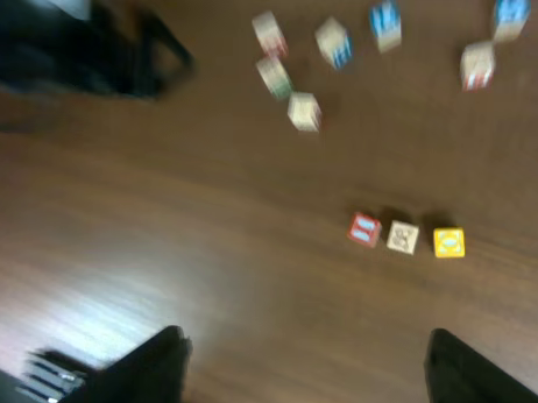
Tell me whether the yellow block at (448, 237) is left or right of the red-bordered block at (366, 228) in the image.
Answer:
Right.
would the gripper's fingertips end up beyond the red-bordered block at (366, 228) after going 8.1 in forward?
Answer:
No.
